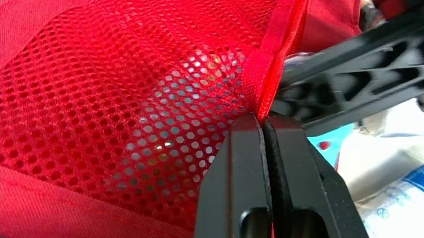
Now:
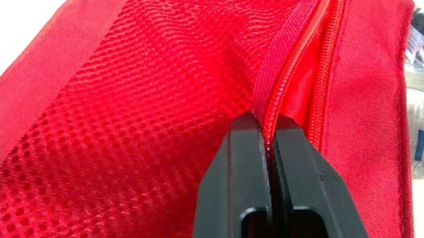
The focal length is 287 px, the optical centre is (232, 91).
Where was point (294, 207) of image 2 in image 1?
on the gripper
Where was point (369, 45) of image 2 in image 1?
hidden
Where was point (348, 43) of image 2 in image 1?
hidden
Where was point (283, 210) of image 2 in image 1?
on the gripper
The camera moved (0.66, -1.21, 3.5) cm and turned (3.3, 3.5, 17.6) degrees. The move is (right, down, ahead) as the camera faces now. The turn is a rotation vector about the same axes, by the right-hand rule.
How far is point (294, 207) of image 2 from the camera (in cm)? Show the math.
Match in image 1: it moves with the camera, so can't triangulate
Depth ≈ 5.7 cm
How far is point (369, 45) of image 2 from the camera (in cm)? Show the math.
Match in image 1: hidden, so can't triangulate
Depth ≈ 13.6 cm
